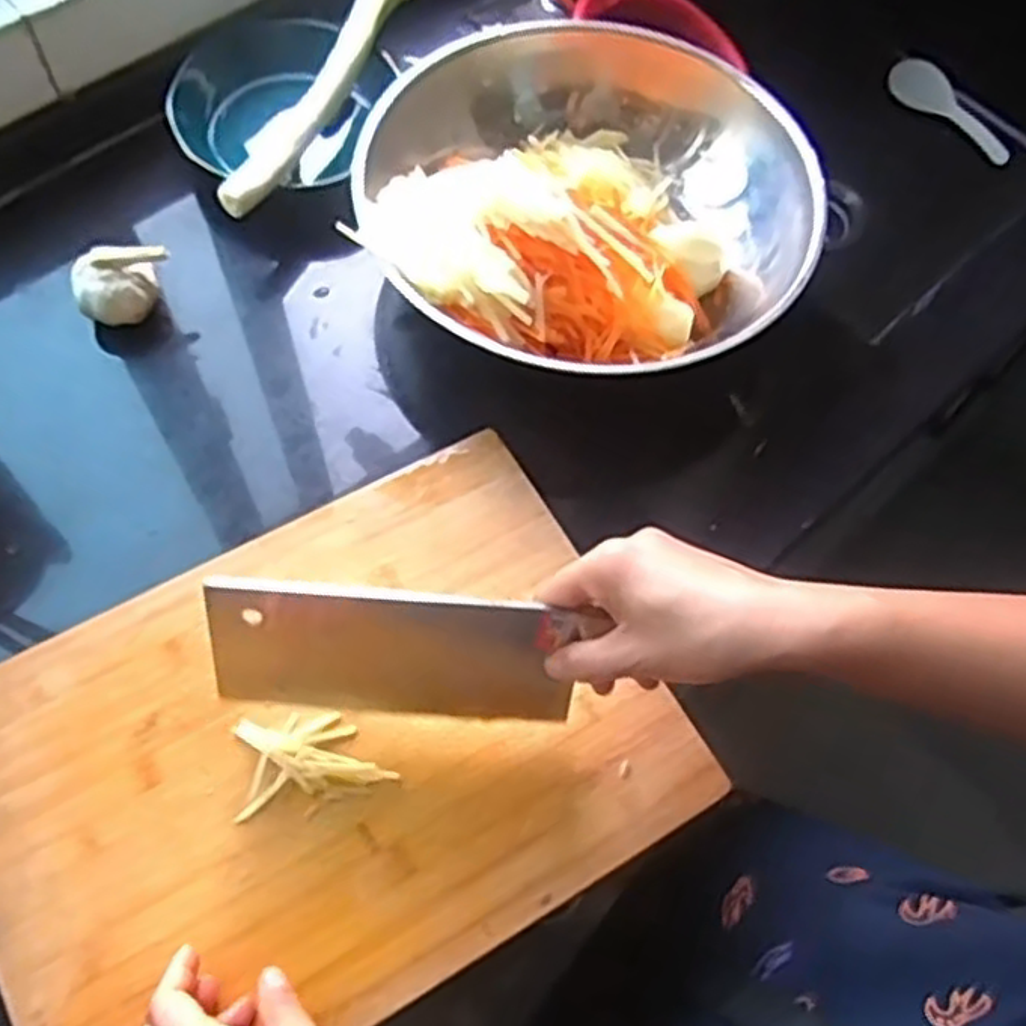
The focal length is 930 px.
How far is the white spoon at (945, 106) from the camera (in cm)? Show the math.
Edge pixels: (888, 72), (1011, 152)
True size parallel to the image plane ≈ 16.8 cm
Size in pixels = √((1011 − 888)² + (152 − 72)²) = 147 px
Distance = focal length × true size / size in pixels = 930 × 16.8 / 147 = 106.3 cm
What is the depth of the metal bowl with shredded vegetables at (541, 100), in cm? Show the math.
Edge pixels: (351, 196), (828, 196)
True size parallel to the image plane ≈ 32.4 cm
Size in pixels = 828 − 351 = 477 px
Distance = focal length × true size / size in pixels = 930 × 32.4 / 477 = 63.2 cm
